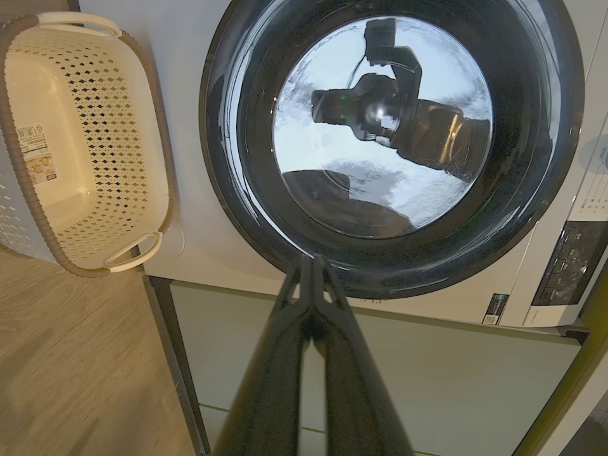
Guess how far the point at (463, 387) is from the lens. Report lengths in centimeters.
56.3 cm
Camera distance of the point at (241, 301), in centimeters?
61.4 cm
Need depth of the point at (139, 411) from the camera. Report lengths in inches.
28.6 in
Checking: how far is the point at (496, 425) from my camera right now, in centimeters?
58.5 cm
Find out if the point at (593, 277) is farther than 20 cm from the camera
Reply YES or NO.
YES
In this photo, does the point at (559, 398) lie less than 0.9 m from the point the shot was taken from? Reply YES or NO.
YES
